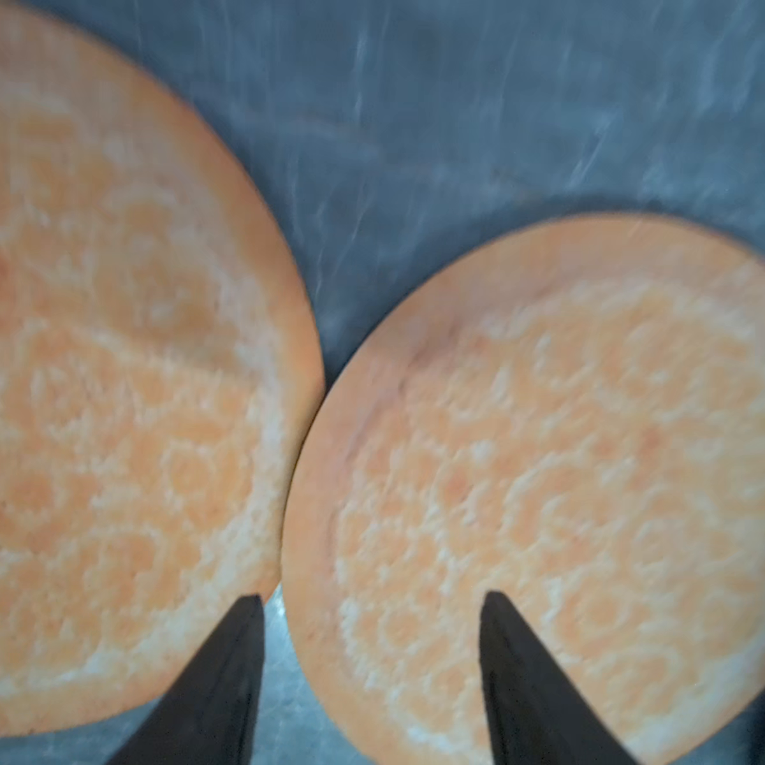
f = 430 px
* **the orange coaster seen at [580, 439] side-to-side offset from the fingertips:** right: 7.9 cm
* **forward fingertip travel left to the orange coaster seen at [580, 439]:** 6.6 cm
